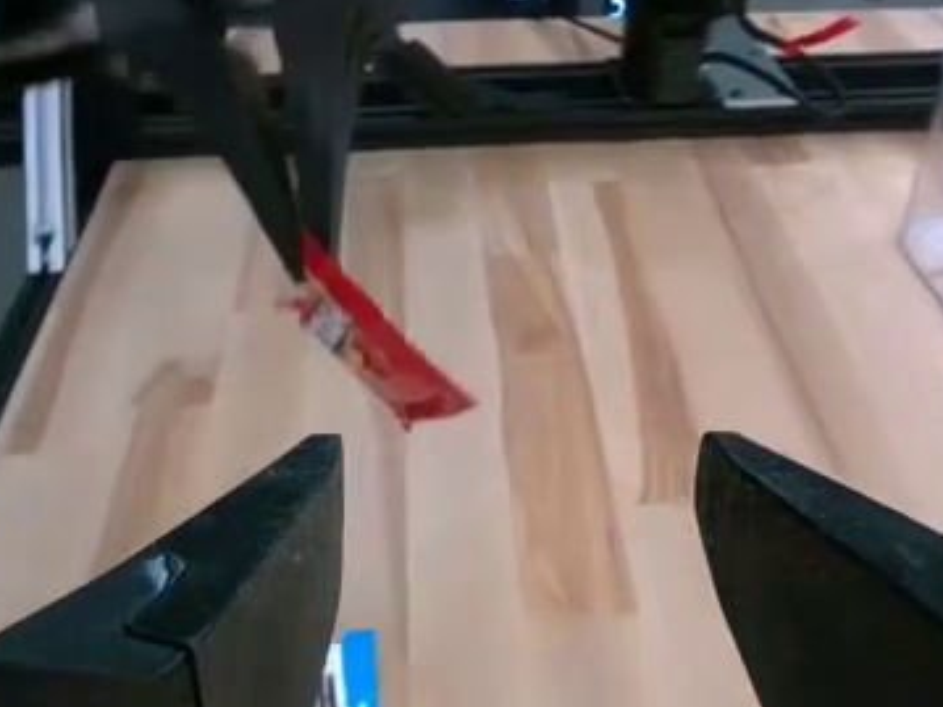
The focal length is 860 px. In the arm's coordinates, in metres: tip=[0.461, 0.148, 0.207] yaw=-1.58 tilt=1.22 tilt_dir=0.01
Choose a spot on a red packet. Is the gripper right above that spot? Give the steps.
Red packet: pixel (342, 316)
Where the gripper would land: below the picture
Offset right in the picture ≈ -0.047 m
Offset up in the picture ≈ 0.112 m
Picture right, in the arm's axes = (cos(yaw), sin(yaw)) = (cos(-1.58), sin(-1.58)) = (-0.009, -1.000)
Picture up, in the arm's axes = (-sin(yaw), cos(yaw)) = (1.000, -0.009)
Move = offset right × picture right + offset up × picture up = -0.047 × (-0.009, -1.000) + 0.112 × (1.000, -0.009) = (0.112, 0.046) m
Goal = tip + move = (0.461, 0.148) + (0.112, 0.046) = (0.573, 0.194) m
Distance to move = √(0.112² + 0.046²) = 0.121 m
Lined up (within 0.02 m)? 0.121 ≥ 0.02, so no
